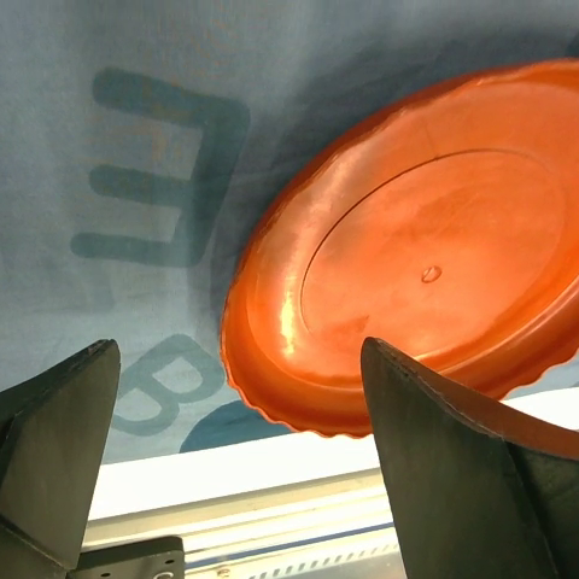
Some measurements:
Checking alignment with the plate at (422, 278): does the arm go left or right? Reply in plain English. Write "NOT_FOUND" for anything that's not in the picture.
Relative to my fingers, the plate at (422, 278) is on my right.
